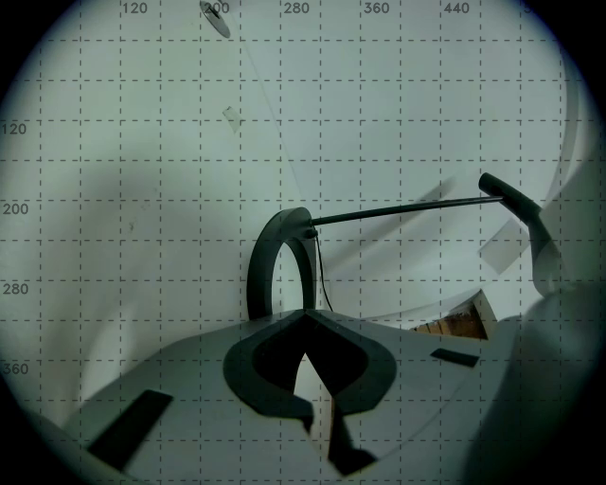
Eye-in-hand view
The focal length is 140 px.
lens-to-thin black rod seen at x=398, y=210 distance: 6.5 inches
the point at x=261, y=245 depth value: 4.1 inches
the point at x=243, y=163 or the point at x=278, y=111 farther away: the point at x=278, y=111
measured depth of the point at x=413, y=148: 7.8 inches
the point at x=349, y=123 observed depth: 7.4 inches
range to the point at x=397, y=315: 14.9 inches
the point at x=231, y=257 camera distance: 3.3 inches
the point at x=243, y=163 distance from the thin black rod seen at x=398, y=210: 7.3 inches
